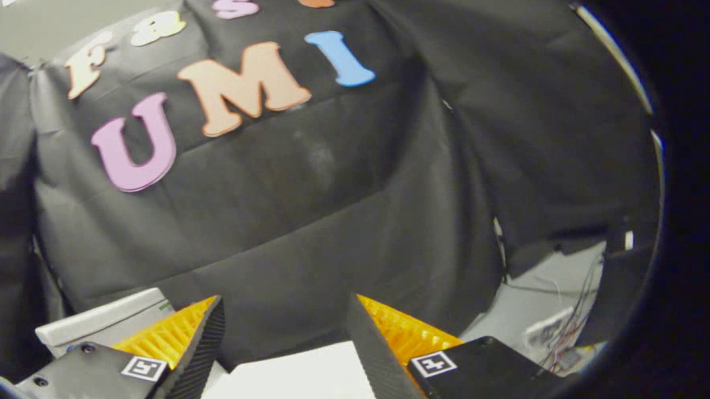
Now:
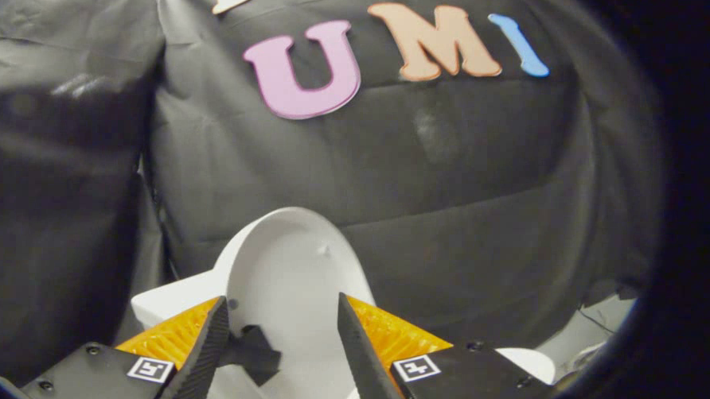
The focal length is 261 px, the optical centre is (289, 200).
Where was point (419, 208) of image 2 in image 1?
[248, 245]
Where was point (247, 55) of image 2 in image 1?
[93, 140]
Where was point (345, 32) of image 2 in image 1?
[161, 103]
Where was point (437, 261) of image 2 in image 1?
[283, 286]
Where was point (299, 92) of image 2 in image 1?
[133, 168]
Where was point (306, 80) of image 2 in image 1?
[136, 156]
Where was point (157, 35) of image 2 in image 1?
[29, 126]
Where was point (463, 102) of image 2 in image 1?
[271, 139]
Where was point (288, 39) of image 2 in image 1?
[121, 120]
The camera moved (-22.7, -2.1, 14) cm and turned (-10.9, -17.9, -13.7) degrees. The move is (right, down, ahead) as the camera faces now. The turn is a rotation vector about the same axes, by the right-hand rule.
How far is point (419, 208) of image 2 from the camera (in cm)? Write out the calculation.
In image 1: (248, 245)
Lens distortion: too large to triangulate
Depth ≈ 59.6 cm
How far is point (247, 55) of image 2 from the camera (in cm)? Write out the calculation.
In image 1: (93, 140)
Lens distortion: too large to triangulate
Depth ≈ 65.1 cm
